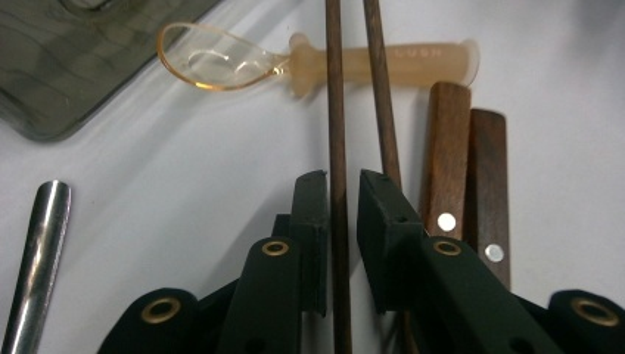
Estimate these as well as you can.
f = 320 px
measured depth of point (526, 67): 162 millimeters
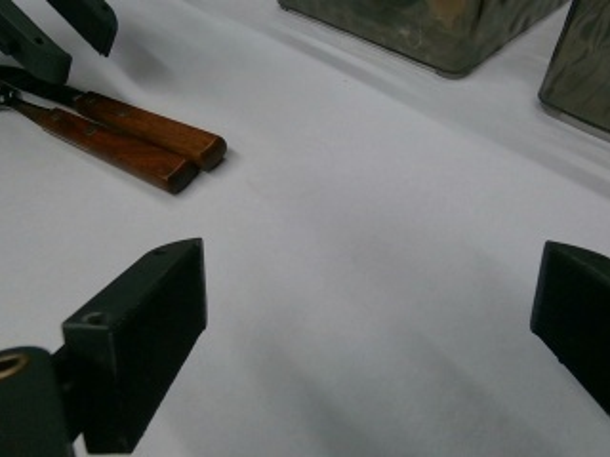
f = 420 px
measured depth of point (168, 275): 77 millimeters
